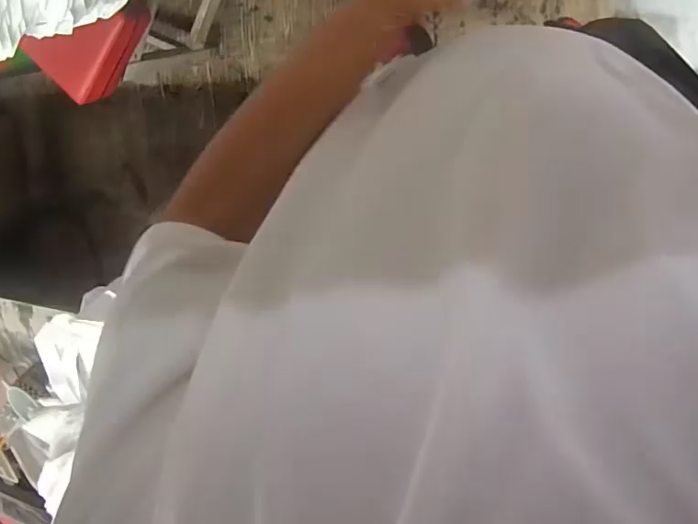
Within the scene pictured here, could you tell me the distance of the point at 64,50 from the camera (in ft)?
2.889

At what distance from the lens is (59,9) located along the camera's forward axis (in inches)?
19.48

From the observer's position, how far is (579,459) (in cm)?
16.5

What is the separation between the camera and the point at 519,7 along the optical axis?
3.831 feet

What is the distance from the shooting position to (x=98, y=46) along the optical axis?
0.848 m

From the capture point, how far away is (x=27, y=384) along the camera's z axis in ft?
2.717
